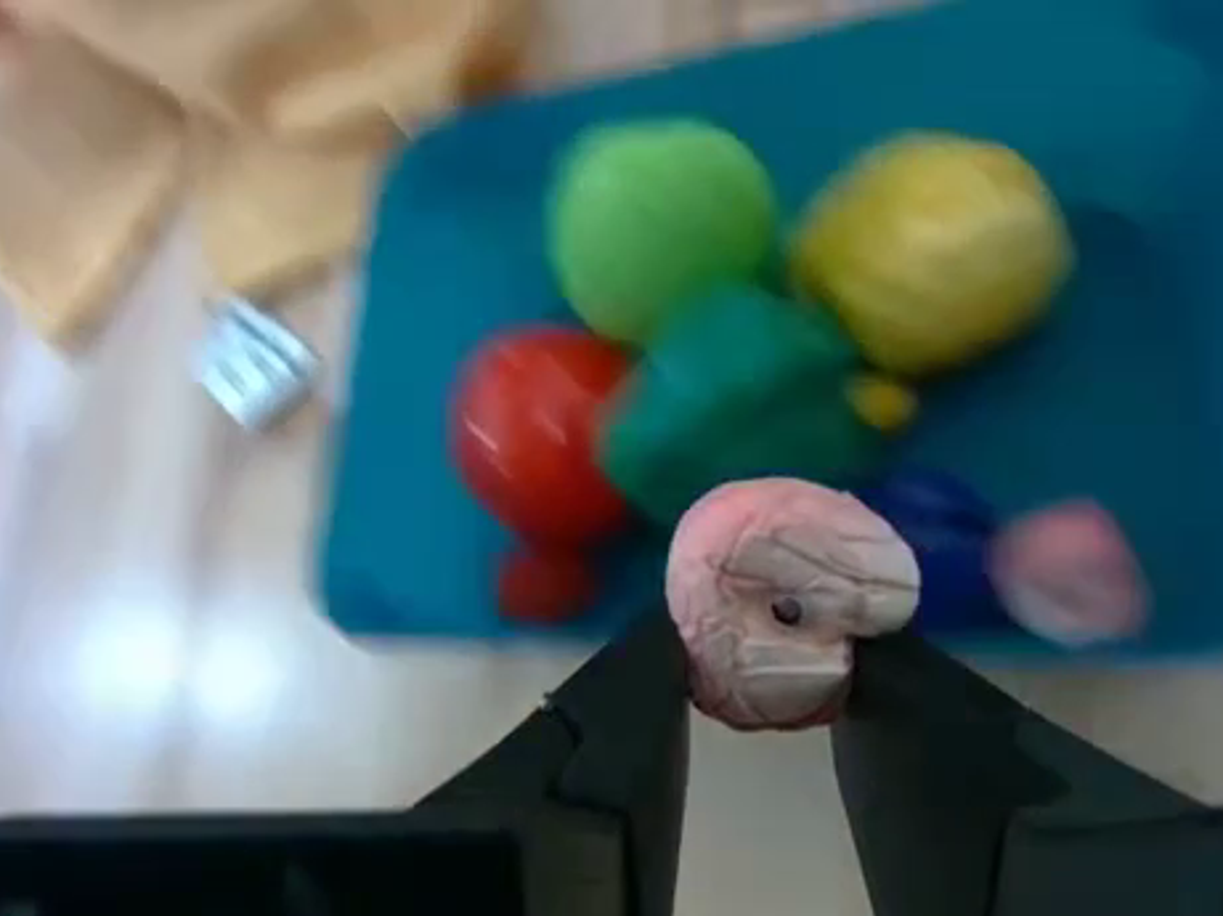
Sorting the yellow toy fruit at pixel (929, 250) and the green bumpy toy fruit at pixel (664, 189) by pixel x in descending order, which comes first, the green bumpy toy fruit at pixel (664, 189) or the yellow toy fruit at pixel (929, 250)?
The yellow toy fruit
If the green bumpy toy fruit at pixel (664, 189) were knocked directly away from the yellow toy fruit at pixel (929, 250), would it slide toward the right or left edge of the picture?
Left
